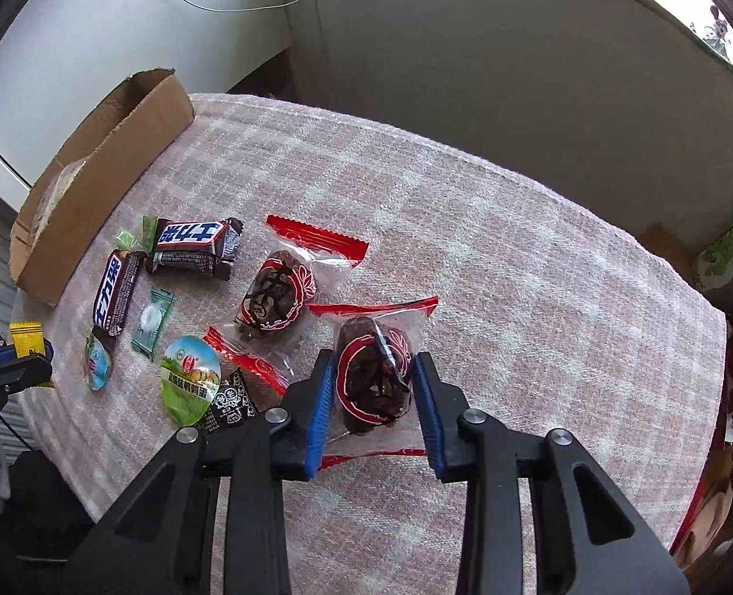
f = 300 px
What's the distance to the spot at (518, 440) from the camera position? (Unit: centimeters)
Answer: 7.0 cm
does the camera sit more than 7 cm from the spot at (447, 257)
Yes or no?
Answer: yes
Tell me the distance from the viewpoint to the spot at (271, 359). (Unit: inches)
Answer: 5.7 in
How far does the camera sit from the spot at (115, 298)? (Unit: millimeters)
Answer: 153 mm
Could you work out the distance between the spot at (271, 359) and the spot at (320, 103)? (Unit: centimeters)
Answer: 74.1 cm
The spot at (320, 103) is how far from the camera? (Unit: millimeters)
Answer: 652 mm
